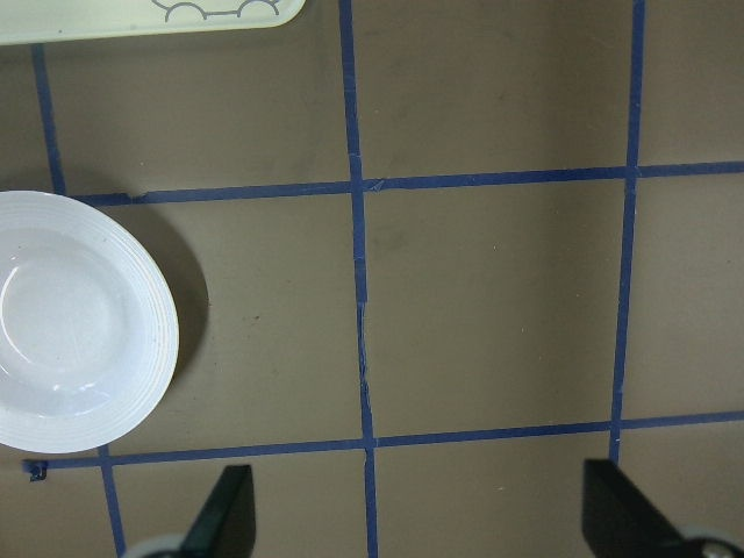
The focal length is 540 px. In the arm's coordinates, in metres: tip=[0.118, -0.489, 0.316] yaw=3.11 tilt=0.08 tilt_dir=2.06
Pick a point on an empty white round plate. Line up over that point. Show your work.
Empty white round plate: at (80, 337)
Spot straight below the gripper: (374, 286)
Offset right in the picture ≈ -0.257 m
Offset up in the picture ≈ -0.038 m
Picture right, in the arm's axes = (cos(yaw), sin(yaw)) = (cos(3.11), sin(3.11)) = (-1.000, 0.032)
Picture up, in the arm's axes = (-sin(yaw), cos(yaw)) = (-0.032, -1.000)
Move = offset right × picture right + offset up × picture up = -0.257 × (-1.000, 0.032) + (-0.038) × (-0.032, -1.000) = (0.258, 0.030) m
Goal = tip + move = (0.118, -0.489) + (0.258, 0.030) = (0.376, -0.459) m
Distance to move = √(0.258² + 0.030²) = 0.260 m
Lined up before moving (within 0.02 m)? 0.260 ≥ 0.02, so no
